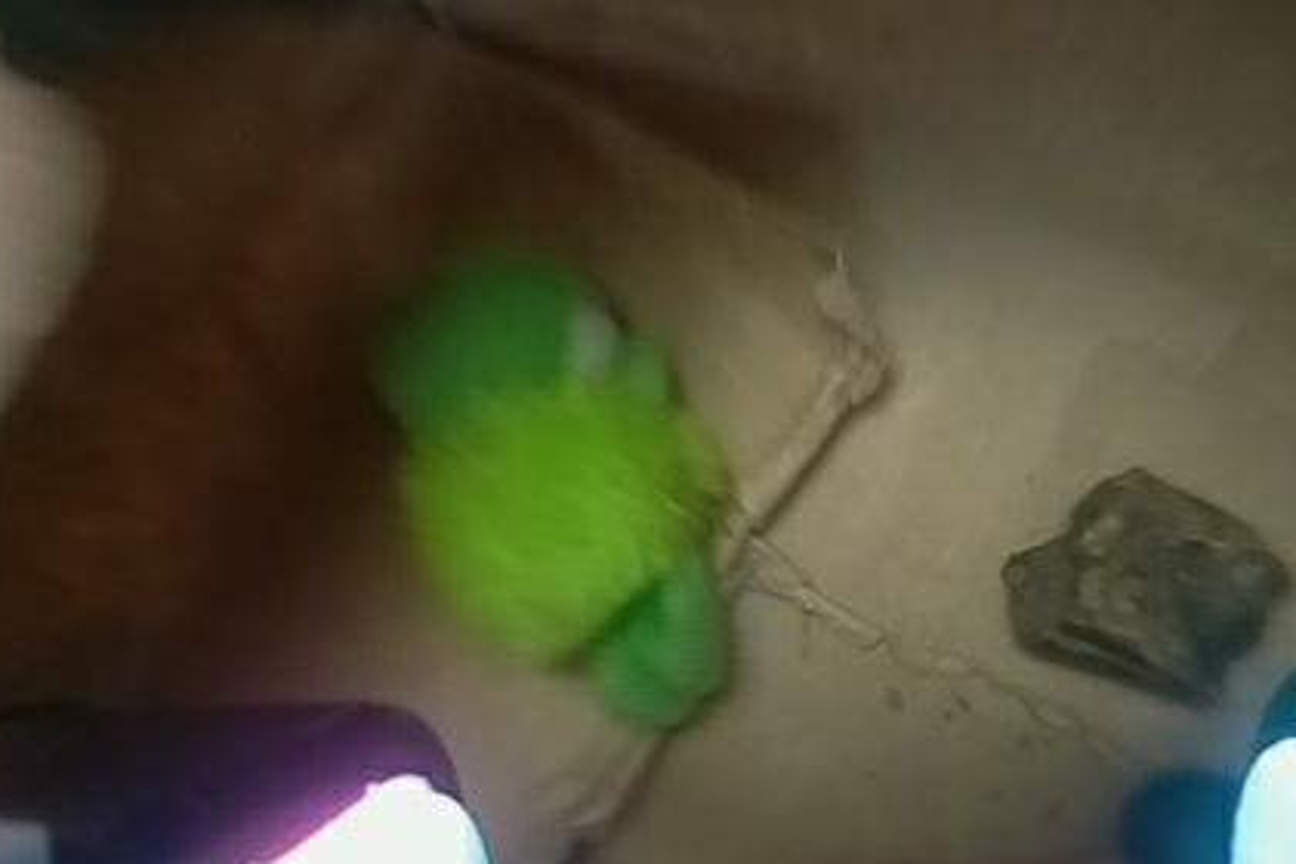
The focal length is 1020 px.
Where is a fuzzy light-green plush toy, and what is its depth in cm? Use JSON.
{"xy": [560, 486], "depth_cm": 13.7}
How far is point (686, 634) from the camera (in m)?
0.15
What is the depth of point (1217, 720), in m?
0.16
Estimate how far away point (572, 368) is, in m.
0.14
